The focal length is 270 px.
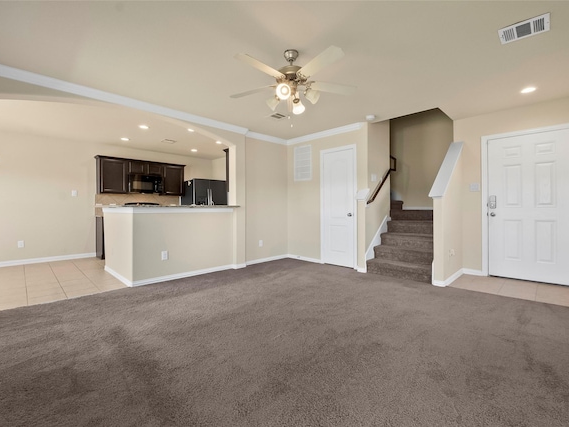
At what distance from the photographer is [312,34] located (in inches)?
87.3

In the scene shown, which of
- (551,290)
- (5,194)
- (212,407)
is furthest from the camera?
(5,194)

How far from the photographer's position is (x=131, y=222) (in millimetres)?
3710

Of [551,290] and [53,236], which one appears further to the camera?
[53,236]

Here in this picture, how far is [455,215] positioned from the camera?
13.4 ft

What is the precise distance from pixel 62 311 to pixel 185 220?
188cm

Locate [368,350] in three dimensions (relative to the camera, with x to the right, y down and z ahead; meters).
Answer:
(0.63, 1.03, 2.06)

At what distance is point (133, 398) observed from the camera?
1.53 m

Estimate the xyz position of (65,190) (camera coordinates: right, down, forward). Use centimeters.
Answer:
(-470, -49, 577)

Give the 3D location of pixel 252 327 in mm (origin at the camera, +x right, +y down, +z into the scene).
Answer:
(-291, 1030, 2453)

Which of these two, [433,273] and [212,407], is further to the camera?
[433,273]

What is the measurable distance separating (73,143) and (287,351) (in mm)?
6517

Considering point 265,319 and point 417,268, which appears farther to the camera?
point 417,268

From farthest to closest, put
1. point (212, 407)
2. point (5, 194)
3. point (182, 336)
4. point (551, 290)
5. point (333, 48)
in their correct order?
point (5, 194) > point (551, 290) > point (182, 336) > point (333, 48) > point (212, 407)

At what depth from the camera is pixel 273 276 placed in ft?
14.0

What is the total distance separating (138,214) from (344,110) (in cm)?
331

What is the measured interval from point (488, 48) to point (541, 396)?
2697mm

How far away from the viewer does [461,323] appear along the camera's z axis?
2.52 meters

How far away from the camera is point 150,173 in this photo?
6.75 meters

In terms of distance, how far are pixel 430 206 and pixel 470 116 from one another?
1959 millimetres

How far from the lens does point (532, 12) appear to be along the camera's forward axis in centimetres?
203

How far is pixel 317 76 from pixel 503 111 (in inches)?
119

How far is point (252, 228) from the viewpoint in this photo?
521 centimetres
